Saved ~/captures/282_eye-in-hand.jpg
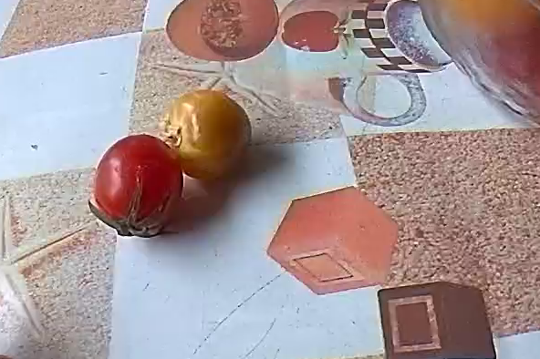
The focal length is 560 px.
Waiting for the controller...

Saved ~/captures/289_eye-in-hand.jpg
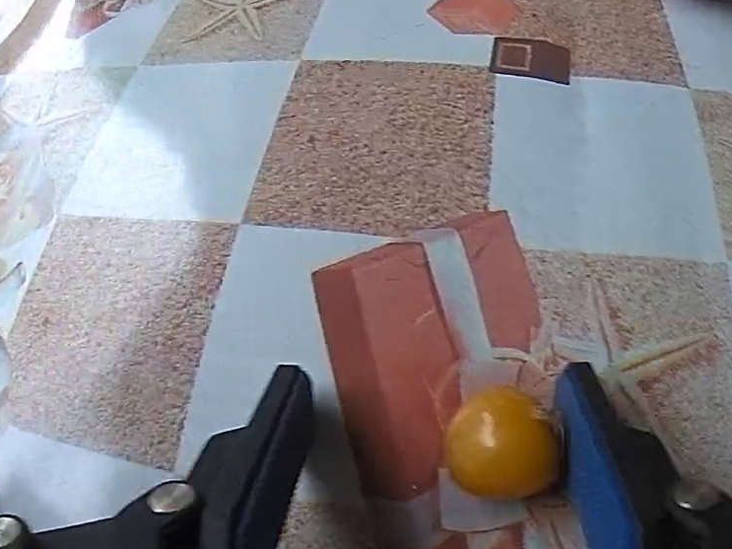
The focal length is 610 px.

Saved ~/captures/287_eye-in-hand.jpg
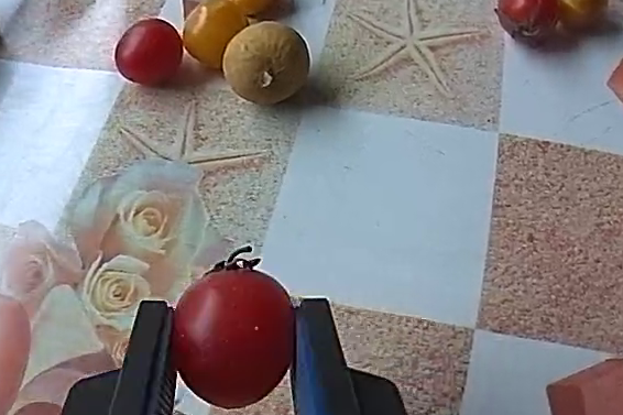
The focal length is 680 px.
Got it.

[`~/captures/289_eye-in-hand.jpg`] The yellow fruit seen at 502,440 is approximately 2.2 cm in width.
